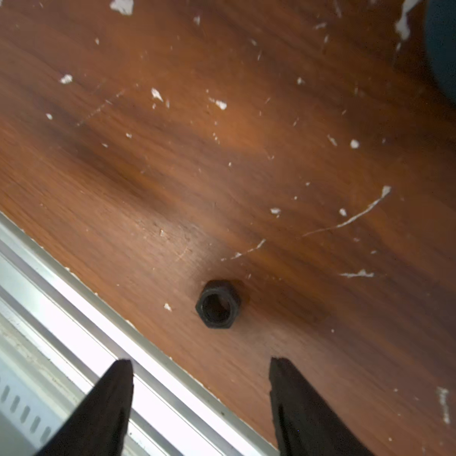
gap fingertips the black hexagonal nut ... 1.9 in.
